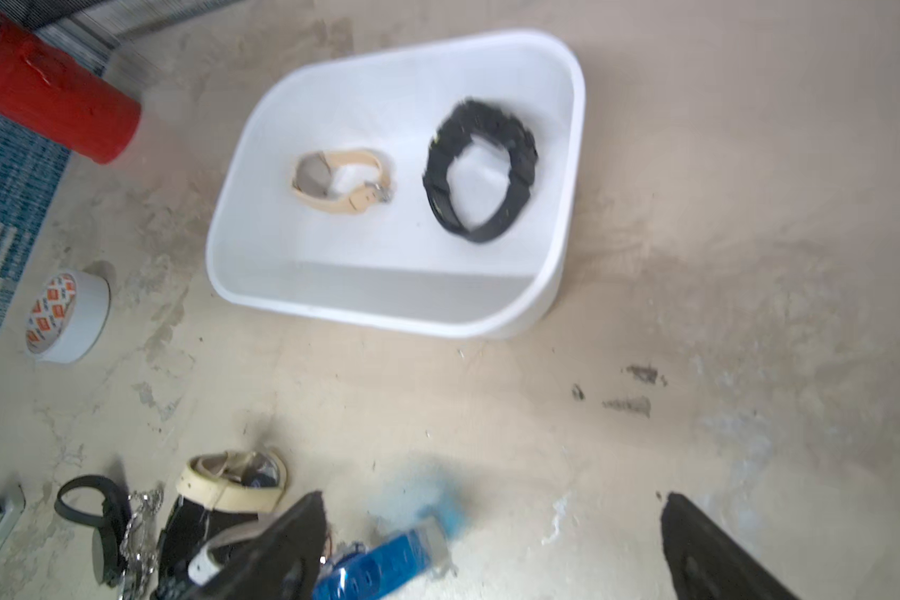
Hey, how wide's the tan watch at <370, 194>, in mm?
79 millimetres
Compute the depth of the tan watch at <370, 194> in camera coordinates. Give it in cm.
28 centimetres
